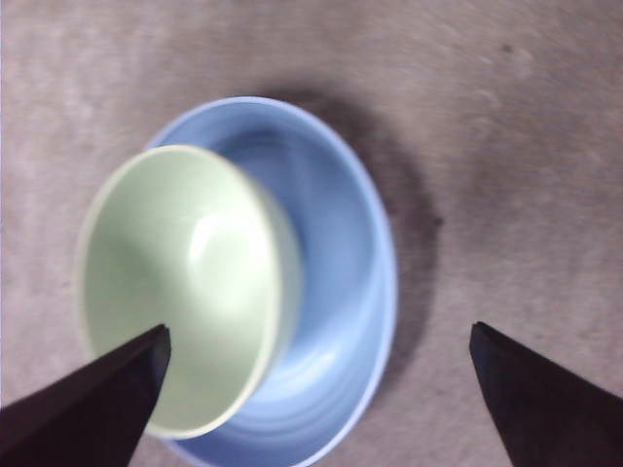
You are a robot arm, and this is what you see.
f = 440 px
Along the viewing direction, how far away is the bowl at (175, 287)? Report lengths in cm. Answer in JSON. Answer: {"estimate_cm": 27.5}
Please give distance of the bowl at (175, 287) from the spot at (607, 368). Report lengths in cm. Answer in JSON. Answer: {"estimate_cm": 22.8}
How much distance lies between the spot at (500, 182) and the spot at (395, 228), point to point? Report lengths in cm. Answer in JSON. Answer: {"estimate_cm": 5.2}
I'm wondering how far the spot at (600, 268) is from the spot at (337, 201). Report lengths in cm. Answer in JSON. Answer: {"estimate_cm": 11.9}
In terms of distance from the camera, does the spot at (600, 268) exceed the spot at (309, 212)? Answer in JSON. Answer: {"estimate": false}
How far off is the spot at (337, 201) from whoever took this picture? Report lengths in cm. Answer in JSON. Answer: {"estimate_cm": 22.8}
